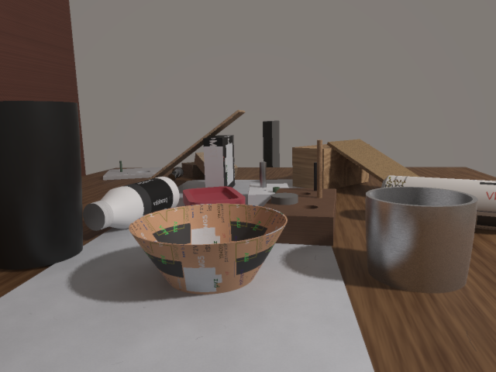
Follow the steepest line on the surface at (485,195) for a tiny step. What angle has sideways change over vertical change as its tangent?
around 33°
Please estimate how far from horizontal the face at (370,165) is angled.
around 27°
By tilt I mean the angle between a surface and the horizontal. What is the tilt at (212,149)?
around 90°
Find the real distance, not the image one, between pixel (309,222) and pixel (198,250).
around 15.7 centimetres
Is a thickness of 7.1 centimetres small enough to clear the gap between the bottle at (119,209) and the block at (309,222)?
yes
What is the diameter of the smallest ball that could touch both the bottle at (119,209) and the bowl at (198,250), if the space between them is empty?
around 9.8 centimetres
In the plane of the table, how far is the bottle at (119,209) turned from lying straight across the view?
around 68°
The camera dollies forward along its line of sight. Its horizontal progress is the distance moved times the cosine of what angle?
around 10°
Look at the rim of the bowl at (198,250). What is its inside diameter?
around 11.9 centimetres
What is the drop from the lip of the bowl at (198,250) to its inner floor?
around 4.3 centimetres
